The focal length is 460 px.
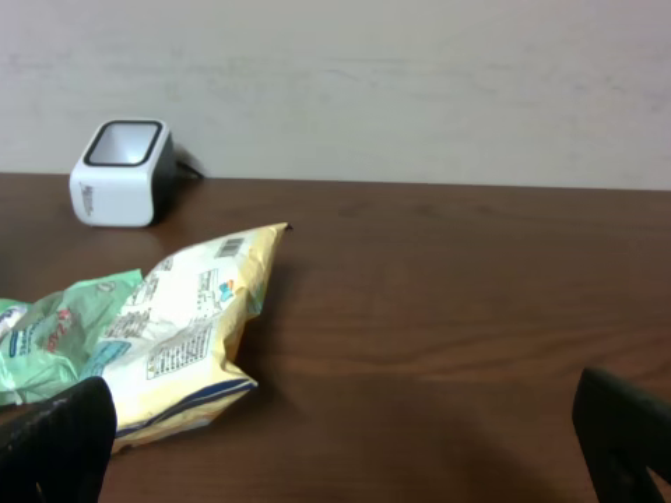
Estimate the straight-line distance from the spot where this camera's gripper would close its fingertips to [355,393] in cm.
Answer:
22.0

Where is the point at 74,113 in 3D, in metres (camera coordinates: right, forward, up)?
(-0.336, 0.578, 0.178)

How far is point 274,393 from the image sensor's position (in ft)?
1.000

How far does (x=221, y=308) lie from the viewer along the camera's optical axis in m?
0.295

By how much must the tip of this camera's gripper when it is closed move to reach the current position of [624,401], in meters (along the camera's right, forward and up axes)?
(0.052, -0.014, 0.008)

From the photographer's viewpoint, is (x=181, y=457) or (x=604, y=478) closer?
(x=604, y=478)

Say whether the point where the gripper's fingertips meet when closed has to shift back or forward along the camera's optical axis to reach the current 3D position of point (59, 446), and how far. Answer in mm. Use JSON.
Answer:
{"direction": "back", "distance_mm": 19}

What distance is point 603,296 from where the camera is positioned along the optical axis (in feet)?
1.310

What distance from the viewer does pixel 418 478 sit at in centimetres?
25.3

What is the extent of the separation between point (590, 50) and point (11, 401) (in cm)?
64.0

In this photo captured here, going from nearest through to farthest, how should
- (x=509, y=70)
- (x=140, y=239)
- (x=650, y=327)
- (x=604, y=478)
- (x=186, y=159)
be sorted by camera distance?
(x=604, y=478) → (x=650, y=327) → (x=140, y=239) → (x=509, y=70) → (x=186, y=159)

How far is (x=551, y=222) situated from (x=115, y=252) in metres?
0.474

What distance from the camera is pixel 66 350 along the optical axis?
0.933 ft

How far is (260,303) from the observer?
32.6 centimetres

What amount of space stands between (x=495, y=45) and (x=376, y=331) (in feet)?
1.233

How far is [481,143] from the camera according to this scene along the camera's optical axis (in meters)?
0.581

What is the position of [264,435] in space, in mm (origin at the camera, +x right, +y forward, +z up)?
(-43, 277, -112)

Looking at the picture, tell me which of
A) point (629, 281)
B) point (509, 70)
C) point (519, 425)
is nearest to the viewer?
point (519, 425)

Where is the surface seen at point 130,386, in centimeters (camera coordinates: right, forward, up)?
(-10.7, 23.5, -7.0)

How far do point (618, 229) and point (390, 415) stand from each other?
0.379 meters

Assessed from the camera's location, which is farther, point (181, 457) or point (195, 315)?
point (195, 315)

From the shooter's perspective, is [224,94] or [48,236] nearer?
[48,236]

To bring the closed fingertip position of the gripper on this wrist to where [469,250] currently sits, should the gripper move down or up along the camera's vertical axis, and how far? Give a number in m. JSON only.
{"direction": "up", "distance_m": 0.035}

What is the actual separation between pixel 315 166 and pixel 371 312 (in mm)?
286

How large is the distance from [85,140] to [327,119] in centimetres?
32.3

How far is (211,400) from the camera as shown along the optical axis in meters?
0.233

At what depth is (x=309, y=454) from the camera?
0.265 metres
